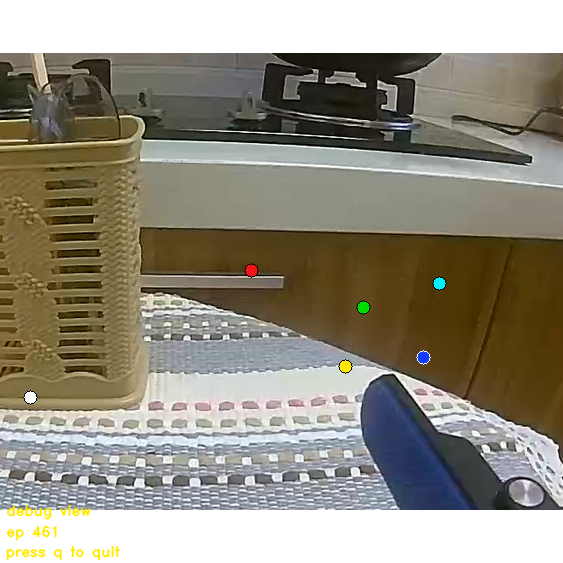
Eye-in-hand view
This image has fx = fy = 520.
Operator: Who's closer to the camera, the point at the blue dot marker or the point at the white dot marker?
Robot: The point at the white dot marker
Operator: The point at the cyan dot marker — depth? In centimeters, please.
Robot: Approximately 47.0 centimetres
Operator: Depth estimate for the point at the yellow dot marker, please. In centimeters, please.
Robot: Approximately 33.0 centimetres
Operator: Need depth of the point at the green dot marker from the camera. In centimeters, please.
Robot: Approximately 46.3 centimetres
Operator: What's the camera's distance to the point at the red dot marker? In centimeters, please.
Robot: Approximately 41.7 centimetres
